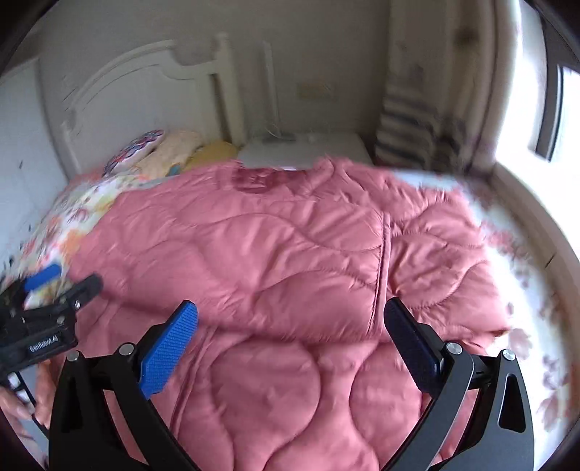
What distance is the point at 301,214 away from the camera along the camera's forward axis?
199mm

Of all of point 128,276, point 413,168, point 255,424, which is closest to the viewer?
point 255,424

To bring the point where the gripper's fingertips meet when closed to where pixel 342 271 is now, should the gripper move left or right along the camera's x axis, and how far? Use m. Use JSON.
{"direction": "right", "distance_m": 0.035}

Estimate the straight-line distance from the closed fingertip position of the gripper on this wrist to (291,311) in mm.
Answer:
17

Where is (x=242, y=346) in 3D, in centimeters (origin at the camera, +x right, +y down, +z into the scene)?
(-3.5, 7.8, 14.7)

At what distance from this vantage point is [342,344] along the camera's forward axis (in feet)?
0.460

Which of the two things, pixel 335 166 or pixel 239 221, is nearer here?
pixel 239 221

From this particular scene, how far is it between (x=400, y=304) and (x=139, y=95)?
4.545 feet

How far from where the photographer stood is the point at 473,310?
0.123 metres

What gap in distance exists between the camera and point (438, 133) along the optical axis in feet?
1.504

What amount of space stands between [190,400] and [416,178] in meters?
0.440

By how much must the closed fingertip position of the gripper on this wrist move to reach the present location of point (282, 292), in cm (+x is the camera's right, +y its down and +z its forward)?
(-0.7, 0.1, 2.3)

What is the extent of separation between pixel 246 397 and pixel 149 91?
51.93 inches

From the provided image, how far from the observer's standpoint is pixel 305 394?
11.9cm

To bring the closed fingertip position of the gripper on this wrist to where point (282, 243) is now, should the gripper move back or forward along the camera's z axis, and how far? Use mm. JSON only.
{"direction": "forward", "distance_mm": 49}

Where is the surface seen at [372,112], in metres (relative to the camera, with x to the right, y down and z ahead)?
(0.380, -0.592, 0.867)

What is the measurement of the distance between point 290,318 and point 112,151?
5.275 ft

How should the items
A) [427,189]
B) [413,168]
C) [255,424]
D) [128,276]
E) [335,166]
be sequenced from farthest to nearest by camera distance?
[413,168] → [335,166] → [427,189] → [128,276] → [255,424]

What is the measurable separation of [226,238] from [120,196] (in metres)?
0.254

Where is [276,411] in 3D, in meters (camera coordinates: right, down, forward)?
(-0.009, 0.111, 0.112)

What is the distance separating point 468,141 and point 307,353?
0.471m

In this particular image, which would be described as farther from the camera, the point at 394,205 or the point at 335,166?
the point at 335,166

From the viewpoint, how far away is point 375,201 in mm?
221

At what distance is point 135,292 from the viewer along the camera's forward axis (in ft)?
0.548

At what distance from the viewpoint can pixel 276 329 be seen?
14.2 cm

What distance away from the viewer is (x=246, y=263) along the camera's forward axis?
170 mm

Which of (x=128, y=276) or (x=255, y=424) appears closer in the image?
(x=255, y=424)
